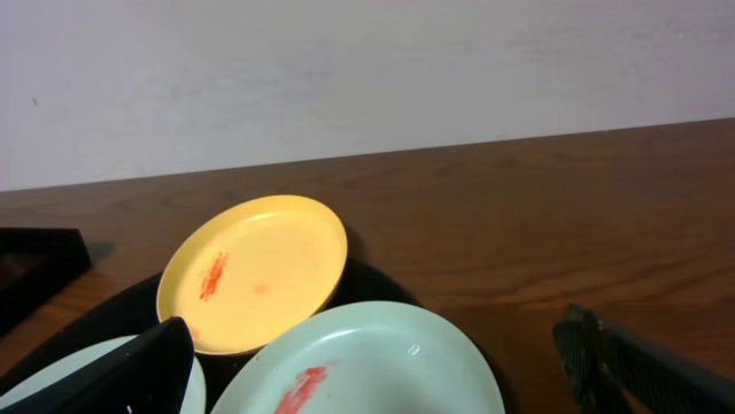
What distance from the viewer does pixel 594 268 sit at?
32.2 centimetres

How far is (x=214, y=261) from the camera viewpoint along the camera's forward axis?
382 millimetres

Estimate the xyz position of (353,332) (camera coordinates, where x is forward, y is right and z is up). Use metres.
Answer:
(0.275, -0.008, -0.094)

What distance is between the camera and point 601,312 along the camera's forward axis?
0.283 m

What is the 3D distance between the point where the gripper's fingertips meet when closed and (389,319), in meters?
0.180

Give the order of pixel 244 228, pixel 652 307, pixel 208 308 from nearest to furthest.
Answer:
1. pixel 652 307
2. pixel 208 308
3. pixel 244 228

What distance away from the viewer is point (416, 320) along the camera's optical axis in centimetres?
25.7

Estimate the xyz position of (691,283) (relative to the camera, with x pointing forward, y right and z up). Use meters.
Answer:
(0.291, 0.258, -0.061)

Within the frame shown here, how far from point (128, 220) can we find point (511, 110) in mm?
598

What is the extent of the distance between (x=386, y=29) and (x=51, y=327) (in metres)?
0.527

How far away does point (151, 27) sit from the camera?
21.86 inches

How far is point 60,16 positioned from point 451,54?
23.43 inches

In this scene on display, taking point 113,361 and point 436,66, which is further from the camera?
point 436,66

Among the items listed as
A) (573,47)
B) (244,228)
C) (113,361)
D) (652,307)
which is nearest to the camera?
(113,361)

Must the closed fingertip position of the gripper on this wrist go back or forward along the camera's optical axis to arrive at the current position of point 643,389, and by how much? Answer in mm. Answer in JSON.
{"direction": "back", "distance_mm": 28}

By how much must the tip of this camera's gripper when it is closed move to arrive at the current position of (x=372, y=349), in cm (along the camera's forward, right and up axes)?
(16.9, 0.6, -6.7)

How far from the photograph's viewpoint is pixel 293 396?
0.254m

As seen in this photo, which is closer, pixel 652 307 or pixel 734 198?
pixel 652 307

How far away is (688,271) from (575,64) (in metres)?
0.322

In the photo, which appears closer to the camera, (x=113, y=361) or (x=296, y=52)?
(x=113, y=361)

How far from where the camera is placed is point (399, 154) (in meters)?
0.596

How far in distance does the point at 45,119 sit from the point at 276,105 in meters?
0.442

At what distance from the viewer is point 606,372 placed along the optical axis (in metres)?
0.077

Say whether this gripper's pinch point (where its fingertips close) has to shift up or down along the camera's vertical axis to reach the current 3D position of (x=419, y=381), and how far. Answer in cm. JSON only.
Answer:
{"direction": "down", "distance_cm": 7.7}

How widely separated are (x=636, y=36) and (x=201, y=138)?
666 millimetres

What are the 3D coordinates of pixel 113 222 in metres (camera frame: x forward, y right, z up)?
(0.563, -0.382, -0.026)

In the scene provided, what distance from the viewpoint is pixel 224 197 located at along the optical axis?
0.573 meters
